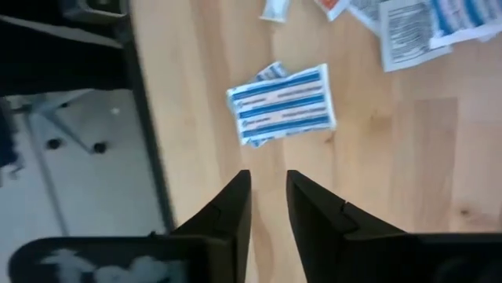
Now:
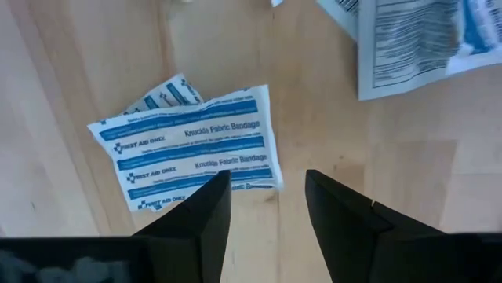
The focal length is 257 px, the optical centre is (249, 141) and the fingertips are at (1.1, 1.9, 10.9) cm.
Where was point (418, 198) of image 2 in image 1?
[434, 141]
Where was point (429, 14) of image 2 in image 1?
[421, 17]
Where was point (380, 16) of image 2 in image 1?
[391, 21]
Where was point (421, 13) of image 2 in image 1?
[416, 17]
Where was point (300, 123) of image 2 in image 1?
[347, 90]
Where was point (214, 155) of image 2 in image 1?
[294, 108]
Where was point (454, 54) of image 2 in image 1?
[433, 36]
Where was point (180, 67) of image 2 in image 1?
[277, 59]
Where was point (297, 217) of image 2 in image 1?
[346, 155]
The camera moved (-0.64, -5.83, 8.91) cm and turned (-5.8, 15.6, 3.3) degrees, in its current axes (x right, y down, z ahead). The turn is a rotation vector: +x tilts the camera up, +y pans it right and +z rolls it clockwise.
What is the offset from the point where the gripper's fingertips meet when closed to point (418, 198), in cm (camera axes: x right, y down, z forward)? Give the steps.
In image 1: (434, 141)
Lens distortion: small
With the camera's turn undone = (434, 141) rotated by (5.8, -15.6, -3.3) degrees = (343, 109)
Shift in y = 109 − 198 = -89 px
Pixels from centre = 109 − 141 = -32 px
Depth = (focal length × move down − pixels from centre × move ahead) ÷ shift = (257 × (-5.83) − (-32) × 8.91) ÷ (-89) = (-1498.31 − (-285.12)) ÷ (-89) = -1213.19 ÷ (-89) = 13.6 cm
Right of the camera = (x − centre x) × depth ÷ focal length = (418 − 249) × 13.6 ÷ 257 = 8.9 cm
Down from the camera = (y − centre y) × depth ÷ focal length = (198 − 141) × 13.6 ÷ 257 = 3.0 cm
Offset = (right, down, depth) − fingertips = (8.9, 3.0, 13.6) − (1.1, 1.9, 10.9) = (7.8, 1.1, 2.7) cm
Would the fingertips close on that exact spot? no
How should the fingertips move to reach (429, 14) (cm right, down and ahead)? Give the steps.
In image 1: (421, 17)
Lens distortion: small
With the camera's turn undone = (421, 17) rotated by (5.8, -15.6, -3.3) degrees = (332, -6)
Shift in x = 332 − 429 = -97 px
Pixels from centre = 332 − 249 = 83 px
Depth = (focal length × move right − pixels from centre × move ahead) ÷ shift = (257 × (-0.64) − 83 × 8.91) ÷ (-97) = (-164.48 − 739.53) ÷ (-97) = -904.01 ÷ (-97) = 9.3 cm
Right of the camera = (x − centre x) × depth ÷ focal length = (429 − 249) × 9.3 ÷ 257 = 6.5 cm
Down from the camera = (y − centre y) × depth ÷ focal length = (14 − 141) × 9.3 ÷ 257 = -4.6 cm
Offset = (right, down, depth) − fingertips = (6.5, -4.6, 9.3) − (1.1, 1.9, 10.9) = (5.4, -6.5, -1.6) cm
Would the fingertips close on that exact spot? no
